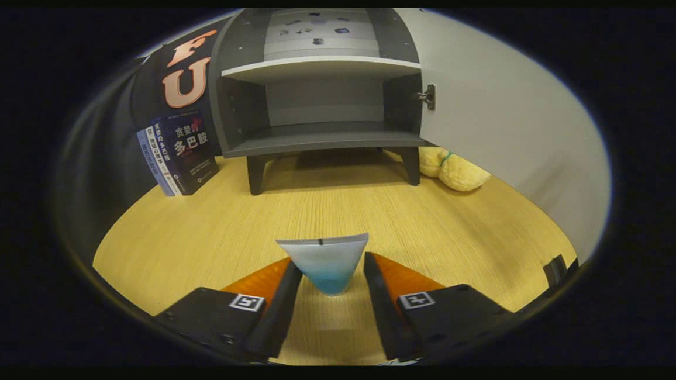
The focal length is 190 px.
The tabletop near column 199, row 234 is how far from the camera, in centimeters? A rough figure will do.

28 cm

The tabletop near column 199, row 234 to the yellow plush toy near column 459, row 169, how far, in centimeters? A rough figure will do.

54 cm

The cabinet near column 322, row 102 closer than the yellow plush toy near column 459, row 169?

no

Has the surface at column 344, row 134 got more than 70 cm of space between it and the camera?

no

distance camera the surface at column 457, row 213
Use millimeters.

320 mm

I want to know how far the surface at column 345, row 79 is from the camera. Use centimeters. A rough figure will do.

53 cm

